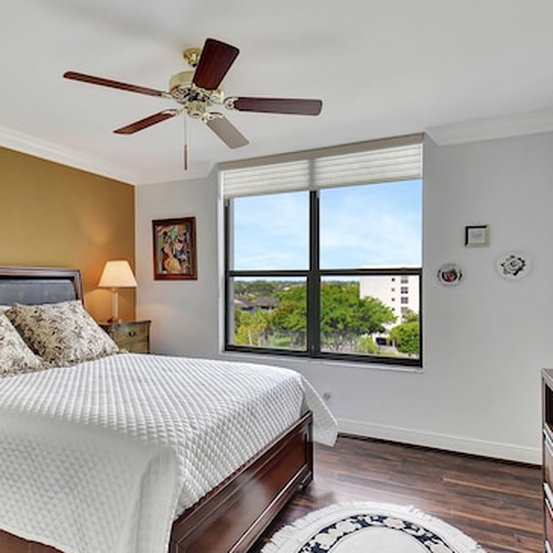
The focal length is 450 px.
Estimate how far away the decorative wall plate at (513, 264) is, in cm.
326.0
